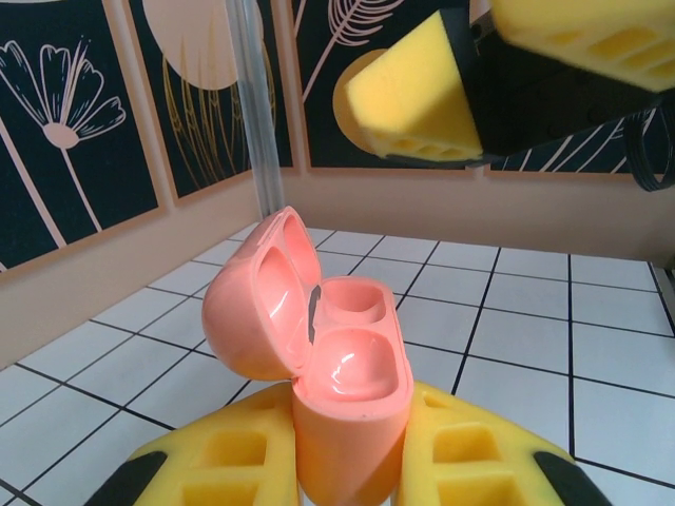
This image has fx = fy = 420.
**Question:** Say the depth of the point at (199,400).
A. 12 centimeters
B. 23 centimeters
C. 42 centimeters
**Answer:** C. 42 centimeters

**Question:** The point at (19,406) — depth?
A. 80 centimeters
B. 44 centimeters
C. 147 centimeters
**Answer:** B. 44 centimeters

**Question:** Give the depth of the point at (589,317) relative to the camera.
A. 25 centimeters
B. 49 centimeters
**Answer:** B. 49 centimeters

**Question:** What depth would a depth sensor at the camera report for the point at (238,88)?
A. 372 centimeters
B. 81 centimeters
C. 135 centimeters
D. 224 centimeters
**Answer:** B. 81 centimeters

**Question:** What depth does the camera see the point at (411,173) at?
A. 111 centimeters
B. 159 centimeters
C. 53 centimeters
D. 77 centimeters
**Answer:** D. 77 centimeters

**Question:** which one is more distant the point at (449,337) or the point at (265,443)
A. the point at (449,337)
B. the point at (265,443)
**Answer:** A. the point at (449,337)

